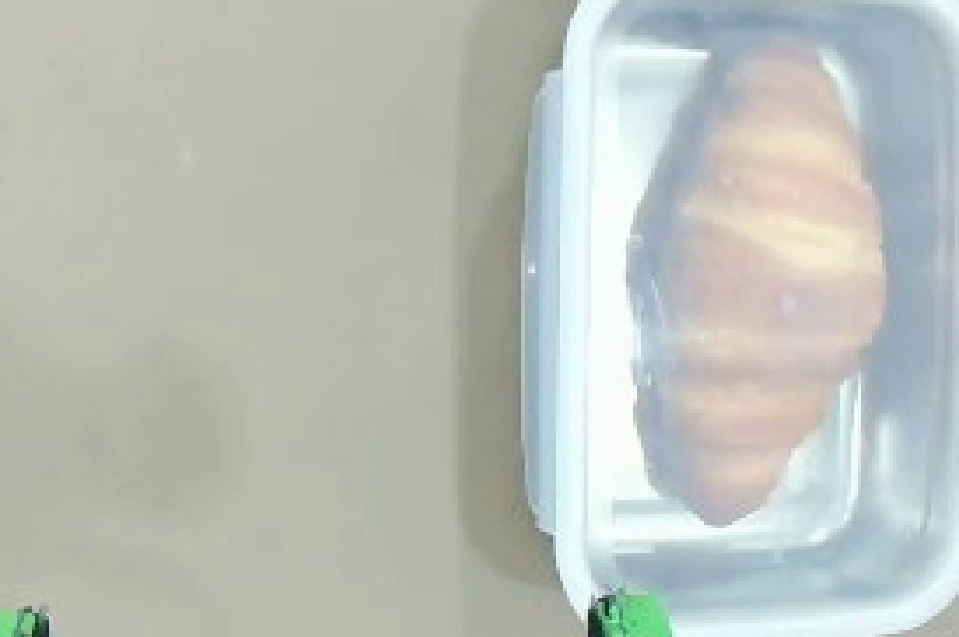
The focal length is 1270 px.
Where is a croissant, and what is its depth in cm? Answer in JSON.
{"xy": [757, 264], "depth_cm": 38.4}
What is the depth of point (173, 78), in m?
0.36
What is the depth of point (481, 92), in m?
0.38
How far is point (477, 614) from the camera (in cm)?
39.0
